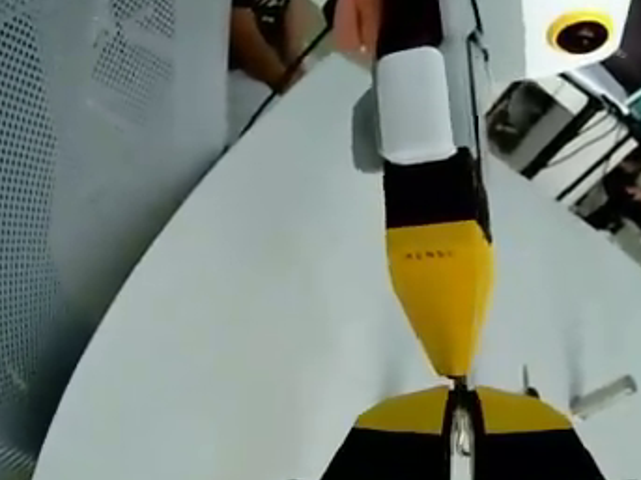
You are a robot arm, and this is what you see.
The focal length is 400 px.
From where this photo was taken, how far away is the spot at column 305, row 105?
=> 40.2 cm.
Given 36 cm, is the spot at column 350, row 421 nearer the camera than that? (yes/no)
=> Yes.
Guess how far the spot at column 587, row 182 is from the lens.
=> 187.3 cm.
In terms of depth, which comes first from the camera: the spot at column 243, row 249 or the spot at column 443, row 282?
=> The spot at column 443, row 282.
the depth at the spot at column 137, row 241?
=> 26.0 cm.
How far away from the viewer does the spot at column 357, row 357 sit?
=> 25.4 cm.
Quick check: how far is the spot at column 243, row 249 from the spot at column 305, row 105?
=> 19.9 cm.
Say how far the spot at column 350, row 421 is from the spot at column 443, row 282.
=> 15.8 cm.
